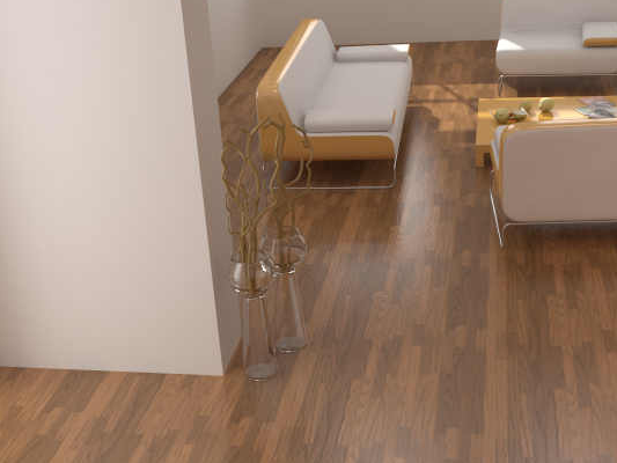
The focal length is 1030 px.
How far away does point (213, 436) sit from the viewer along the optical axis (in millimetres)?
3944

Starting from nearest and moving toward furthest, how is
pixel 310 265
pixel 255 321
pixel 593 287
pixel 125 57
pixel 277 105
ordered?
pixel 125 57 → pixel 255 321 → pixel 593 287 → pixel 310 265 → pixel 277 105

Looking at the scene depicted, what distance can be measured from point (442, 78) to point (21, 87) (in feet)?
16.5

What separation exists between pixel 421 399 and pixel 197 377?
955 mm

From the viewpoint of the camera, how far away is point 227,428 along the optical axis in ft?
13.1

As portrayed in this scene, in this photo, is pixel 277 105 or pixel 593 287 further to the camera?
pixel 277 105

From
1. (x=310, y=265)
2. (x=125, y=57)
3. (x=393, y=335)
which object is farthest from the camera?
(x=310, y=265)

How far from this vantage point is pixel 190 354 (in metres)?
4.34

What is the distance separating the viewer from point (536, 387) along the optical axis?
4135 mm

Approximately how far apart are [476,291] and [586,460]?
4.47 feet

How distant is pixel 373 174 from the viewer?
255 inches

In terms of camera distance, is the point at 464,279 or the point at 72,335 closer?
the point at 72,335

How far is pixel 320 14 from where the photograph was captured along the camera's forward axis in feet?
31.8

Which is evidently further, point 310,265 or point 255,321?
point 310,265

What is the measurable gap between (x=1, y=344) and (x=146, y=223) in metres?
0.96

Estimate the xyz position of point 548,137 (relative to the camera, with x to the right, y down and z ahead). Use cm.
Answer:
(116, -46, 503)

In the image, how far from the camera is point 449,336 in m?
4.55

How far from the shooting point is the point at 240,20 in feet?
29.8

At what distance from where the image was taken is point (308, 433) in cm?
393

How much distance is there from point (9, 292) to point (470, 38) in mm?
6219

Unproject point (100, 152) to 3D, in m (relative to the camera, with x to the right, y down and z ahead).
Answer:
(-0.83, -0.31, 4.03)

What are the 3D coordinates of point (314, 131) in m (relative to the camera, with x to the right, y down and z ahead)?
(0.03, -0.60, 6.19)

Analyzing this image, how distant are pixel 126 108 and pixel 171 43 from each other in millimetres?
327
